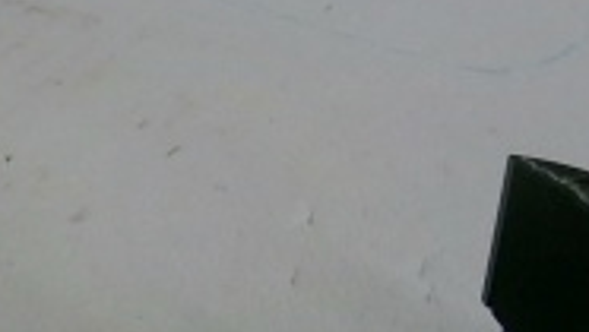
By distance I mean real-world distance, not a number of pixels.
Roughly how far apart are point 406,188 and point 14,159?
4.03 inches

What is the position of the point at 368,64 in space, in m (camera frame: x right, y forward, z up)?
(0.021, 0.218, 0.030)

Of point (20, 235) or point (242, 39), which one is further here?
point (242, 39)

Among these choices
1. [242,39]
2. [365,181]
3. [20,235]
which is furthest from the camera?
[242,39]

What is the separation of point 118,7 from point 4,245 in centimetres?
11.2

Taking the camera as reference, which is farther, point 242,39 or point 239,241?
point 242,39

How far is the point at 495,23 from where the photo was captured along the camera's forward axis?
0.779 ft

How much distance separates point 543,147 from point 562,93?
0.026 metres

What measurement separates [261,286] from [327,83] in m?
0.079

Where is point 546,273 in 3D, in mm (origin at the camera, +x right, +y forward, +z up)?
(33, 98, -15)

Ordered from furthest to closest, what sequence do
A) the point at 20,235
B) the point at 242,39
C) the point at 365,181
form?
the point at 242,39 → the point at 365,181 → the point at 20,235

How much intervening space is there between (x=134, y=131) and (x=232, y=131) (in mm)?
27

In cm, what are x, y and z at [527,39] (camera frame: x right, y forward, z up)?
(7.0, 23.1, 3.8)

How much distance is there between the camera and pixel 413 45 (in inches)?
8.91

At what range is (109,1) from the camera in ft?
0.792

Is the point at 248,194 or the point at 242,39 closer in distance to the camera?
the point at 248,194

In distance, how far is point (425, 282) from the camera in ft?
0.508

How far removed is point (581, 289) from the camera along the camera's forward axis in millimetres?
91

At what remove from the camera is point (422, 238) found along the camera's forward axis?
0.164 metres

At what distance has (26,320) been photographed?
0.454ft

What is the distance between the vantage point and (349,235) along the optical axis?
164 millimetres

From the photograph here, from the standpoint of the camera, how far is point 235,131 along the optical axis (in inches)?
7.51
